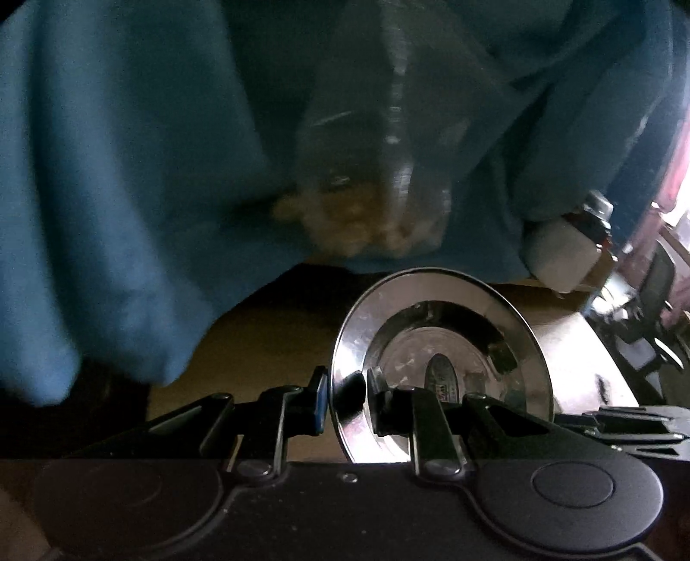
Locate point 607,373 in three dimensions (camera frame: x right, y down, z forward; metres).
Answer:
(0.487, 0.147, 0.436)

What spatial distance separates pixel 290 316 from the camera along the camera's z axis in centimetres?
35.0

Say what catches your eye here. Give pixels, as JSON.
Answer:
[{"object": "chair", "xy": [650, 302]}]

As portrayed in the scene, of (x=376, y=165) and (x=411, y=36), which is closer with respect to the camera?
(x=411, y=36)

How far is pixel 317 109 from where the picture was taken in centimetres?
16.9

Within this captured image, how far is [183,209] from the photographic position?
19.6cm

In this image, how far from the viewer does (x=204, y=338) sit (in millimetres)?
294

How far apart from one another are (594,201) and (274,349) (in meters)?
0.441

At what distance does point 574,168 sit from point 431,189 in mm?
174

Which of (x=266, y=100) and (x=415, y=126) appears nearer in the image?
(x=266, y=100)

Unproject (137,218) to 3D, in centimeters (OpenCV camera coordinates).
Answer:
(-12.3, -4.5, 15.7)

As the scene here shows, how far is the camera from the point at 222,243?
261 mm

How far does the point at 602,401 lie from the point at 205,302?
588mm

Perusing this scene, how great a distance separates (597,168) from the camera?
0.250 meters

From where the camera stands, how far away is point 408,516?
0.045 meters

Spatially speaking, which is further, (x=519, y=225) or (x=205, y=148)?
(x=519, y=225)

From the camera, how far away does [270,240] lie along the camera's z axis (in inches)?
11.03

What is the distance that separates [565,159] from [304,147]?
28.3cm
